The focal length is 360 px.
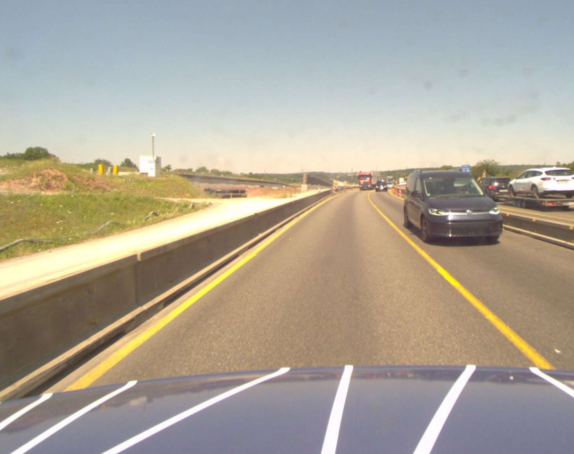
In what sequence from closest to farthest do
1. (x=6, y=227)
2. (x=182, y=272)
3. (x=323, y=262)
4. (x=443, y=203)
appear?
(x=182, y=272) < (x=323, y=262) < (x=443, y=203) < (x=6, y=227)

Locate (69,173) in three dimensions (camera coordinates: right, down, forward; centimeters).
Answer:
(-1730, -460, 3288)

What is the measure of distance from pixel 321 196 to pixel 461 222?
909 inches

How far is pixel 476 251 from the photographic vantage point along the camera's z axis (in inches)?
302

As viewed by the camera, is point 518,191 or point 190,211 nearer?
point 518,191

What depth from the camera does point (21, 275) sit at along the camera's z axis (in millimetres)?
8717

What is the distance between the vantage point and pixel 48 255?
11737 millimetres

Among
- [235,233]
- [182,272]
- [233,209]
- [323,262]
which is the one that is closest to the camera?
[182,272]

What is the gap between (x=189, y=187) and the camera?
54.2 meters

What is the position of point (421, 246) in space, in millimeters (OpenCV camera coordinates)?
(3379, 503, 8607)

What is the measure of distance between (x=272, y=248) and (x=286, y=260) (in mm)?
1440

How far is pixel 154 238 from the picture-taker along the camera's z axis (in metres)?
13.1

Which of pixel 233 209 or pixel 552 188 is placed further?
pixel 233 209

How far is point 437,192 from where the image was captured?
10.9 metres

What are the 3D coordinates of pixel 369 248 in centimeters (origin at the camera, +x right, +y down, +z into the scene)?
(213, 53, 894)

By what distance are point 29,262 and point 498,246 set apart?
11597 millimetres

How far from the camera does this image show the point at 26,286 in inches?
305

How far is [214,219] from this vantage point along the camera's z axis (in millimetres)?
19260

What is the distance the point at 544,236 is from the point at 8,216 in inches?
768

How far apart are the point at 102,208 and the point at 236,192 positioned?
123 feet

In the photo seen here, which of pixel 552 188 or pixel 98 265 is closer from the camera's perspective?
pixel 98 265

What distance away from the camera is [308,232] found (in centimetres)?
1232

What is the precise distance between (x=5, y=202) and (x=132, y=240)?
869 cm
